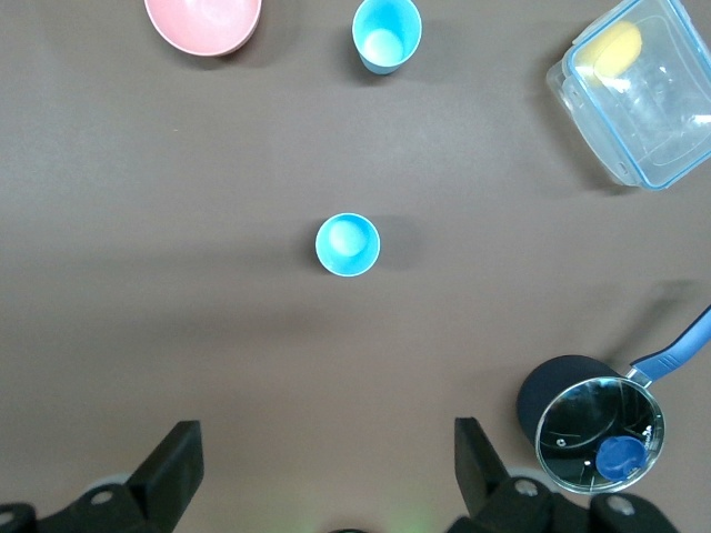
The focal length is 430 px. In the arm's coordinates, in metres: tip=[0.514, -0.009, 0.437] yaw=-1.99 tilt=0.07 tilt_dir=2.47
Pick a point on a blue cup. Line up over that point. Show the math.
Blue cup: at (347, 239)
Spot straight below the gripper: (352, 253)
Offset right in the image: about -0.008 m
Offset up in the image: about 0.020 m
Image right, in the arm's axes = (cos(yaw), sin(yaw)) = (cos(-1.99), sin(-1.99)) = (-0.407, -0.913)
Image up, in the arm's axes = (-sin(yaw), cos(yaw)) = (0.913, -0.407)
Move = offset right * image right + offset up * image up = -0.008 * (-0.407, -0.913) + 0.020 * (0.913, -0.407) = (0.022, -0.001) m
Target = tip + move = (0.514, -0.009) + (0.022, -0.001) = (0.536, -0.010) m
Length of the move = sqrt(0.022^2 + (-0.001)^2) = 0.022 m
Lined up before moving (within 0.02 m)? 0.022 >= 0.02, so no
